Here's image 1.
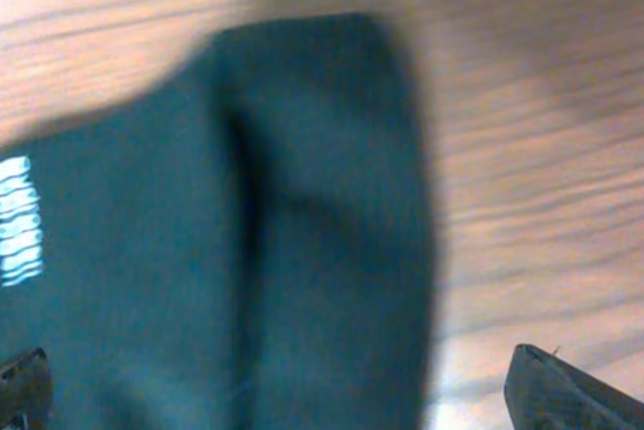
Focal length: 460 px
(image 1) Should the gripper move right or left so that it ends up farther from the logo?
right

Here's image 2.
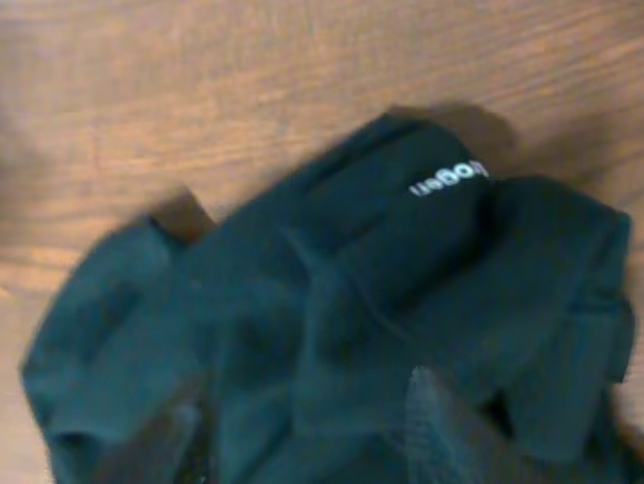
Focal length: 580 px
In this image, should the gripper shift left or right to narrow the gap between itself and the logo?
right

